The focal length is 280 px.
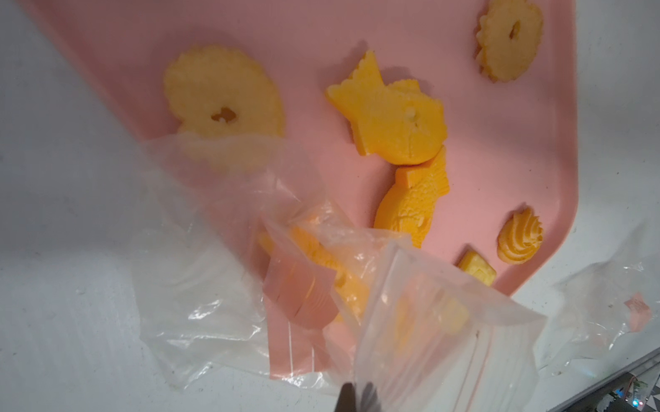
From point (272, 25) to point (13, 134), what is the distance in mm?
92

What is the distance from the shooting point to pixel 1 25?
88mm

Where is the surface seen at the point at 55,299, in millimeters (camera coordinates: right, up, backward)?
(-105, -34, -108)

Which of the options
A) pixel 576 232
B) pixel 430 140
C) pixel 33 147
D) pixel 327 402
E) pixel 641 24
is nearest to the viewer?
pixel 33 147

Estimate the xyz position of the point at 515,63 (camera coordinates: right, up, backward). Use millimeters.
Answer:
(105, 75, -162)

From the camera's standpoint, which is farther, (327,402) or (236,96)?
(327,402)

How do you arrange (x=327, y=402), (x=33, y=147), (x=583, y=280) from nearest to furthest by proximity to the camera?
(x=33, y=147) < (x=327, y=402) < (x=583, y=280)

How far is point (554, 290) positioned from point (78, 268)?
367 mm

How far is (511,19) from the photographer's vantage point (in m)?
0.153

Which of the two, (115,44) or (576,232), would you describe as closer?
(115,44)

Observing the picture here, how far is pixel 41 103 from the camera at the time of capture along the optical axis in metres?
0.095

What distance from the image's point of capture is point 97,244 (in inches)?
4.31

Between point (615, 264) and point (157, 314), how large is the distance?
1.479ft

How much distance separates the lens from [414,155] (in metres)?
0.141

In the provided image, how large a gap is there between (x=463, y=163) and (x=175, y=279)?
0.167 metres

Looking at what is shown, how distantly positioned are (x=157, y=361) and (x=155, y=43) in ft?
0.410

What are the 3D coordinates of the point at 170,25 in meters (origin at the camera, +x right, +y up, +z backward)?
(-0.054, 0.057, -0.101)

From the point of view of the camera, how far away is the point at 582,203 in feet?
0.829

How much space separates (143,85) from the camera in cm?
10.2

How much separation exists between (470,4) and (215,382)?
0.745 ft

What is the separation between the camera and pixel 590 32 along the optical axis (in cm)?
19.6

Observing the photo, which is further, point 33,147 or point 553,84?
point 553,84

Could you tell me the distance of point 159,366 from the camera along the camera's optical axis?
0.130 metres
